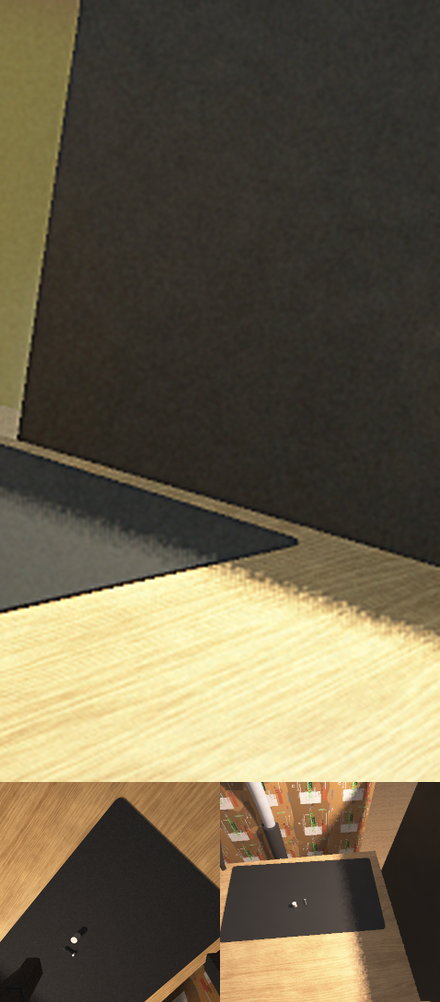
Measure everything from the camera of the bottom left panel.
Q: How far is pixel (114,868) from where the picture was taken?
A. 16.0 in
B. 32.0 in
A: A.
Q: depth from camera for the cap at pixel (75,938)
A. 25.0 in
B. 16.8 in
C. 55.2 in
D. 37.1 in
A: B.
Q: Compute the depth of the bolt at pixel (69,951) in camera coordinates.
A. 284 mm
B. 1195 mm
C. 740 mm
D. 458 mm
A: D.
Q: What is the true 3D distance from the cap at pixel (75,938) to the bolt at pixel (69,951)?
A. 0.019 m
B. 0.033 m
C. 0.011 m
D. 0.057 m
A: D.
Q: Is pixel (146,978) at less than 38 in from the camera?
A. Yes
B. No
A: A.
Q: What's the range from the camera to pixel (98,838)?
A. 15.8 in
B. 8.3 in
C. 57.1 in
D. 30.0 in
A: A.
